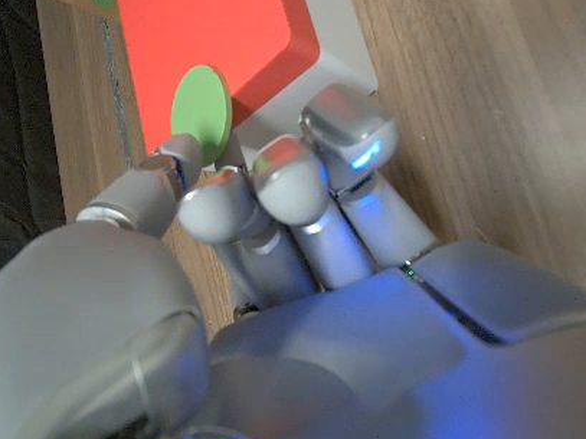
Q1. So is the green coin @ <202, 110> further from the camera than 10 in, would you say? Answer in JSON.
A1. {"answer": false}

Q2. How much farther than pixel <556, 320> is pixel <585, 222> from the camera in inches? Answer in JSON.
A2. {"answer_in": 3.4}

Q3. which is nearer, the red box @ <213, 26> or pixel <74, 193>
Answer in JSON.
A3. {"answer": "red box @ <213, 26>"}

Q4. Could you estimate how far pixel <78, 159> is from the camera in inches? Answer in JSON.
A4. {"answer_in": 19.1}

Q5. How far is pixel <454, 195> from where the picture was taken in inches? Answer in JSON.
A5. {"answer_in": 6.9}

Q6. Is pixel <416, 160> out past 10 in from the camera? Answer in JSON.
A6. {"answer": false}

